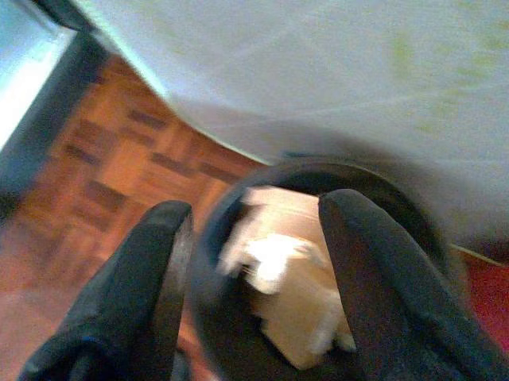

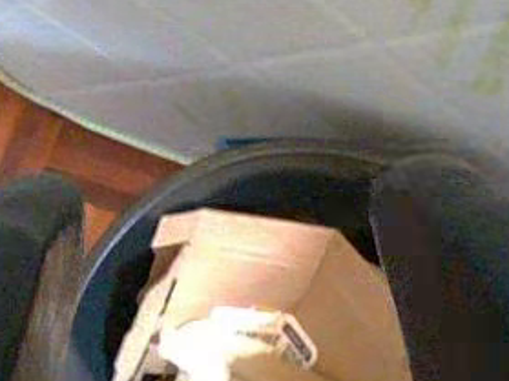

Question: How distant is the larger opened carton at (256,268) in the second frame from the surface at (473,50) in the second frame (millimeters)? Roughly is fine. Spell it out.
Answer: two hundred thirty millimetres

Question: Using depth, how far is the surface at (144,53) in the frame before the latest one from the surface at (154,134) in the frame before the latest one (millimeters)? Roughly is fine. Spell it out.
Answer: three hundred ninety-one millimetres

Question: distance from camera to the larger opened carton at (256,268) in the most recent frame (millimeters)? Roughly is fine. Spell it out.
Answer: four hundred ninety-six millimetres

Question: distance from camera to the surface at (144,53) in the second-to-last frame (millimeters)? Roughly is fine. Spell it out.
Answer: four hundred ten millimetres

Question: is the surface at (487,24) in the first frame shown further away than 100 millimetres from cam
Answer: yes

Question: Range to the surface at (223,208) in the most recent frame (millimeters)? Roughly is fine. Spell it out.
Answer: four hundred seventy-eight millimetres

